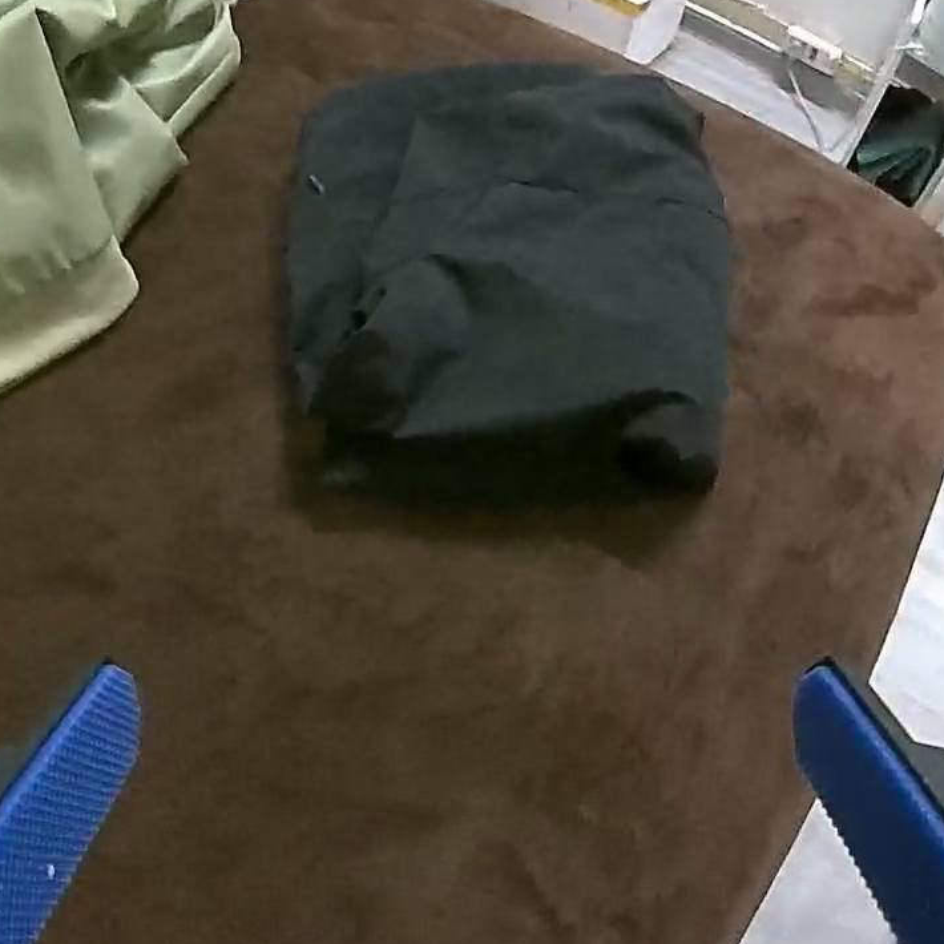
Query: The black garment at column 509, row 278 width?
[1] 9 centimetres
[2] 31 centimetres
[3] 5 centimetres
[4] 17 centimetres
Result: [2]
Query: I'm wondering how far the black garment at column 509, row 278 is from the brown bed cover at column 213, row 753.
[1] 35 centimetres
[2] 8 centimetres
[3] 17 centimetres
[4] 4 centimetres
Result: [1]
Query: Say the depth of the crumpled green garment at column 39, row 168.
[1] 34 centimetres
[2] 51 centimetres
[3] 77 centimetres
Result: [2]
